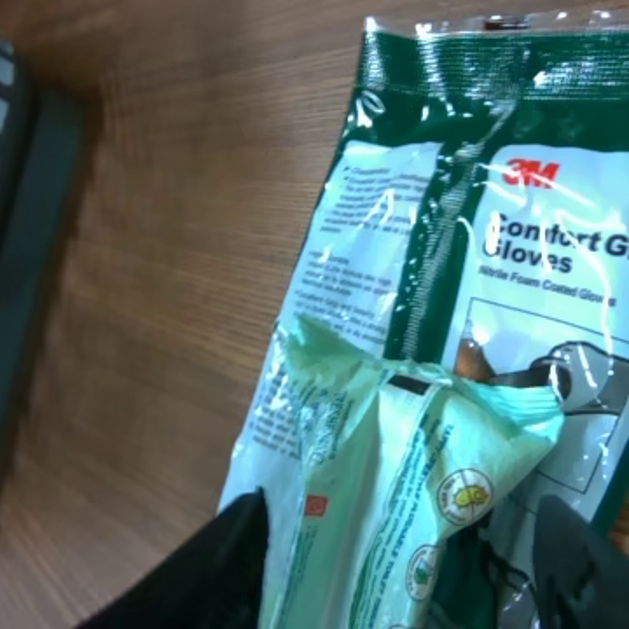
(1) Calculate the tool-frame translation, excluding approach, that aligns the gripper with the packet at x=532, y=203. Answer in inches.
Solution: right: 1.4 in, up: 1.3 in
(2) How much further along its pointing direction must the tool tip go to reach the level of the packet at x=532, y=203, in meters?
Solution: 0.083 m
